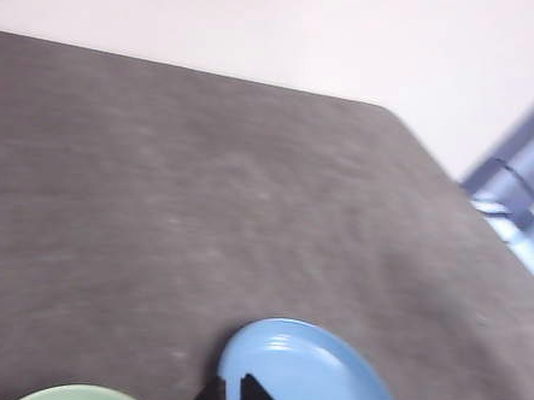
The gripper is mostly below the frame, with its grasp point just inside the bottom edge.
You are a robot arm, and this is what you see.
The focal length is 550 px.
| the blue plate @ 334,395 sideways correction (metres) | right: 0.098 |
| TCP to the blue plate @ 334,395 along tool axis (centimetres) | 35.9 |
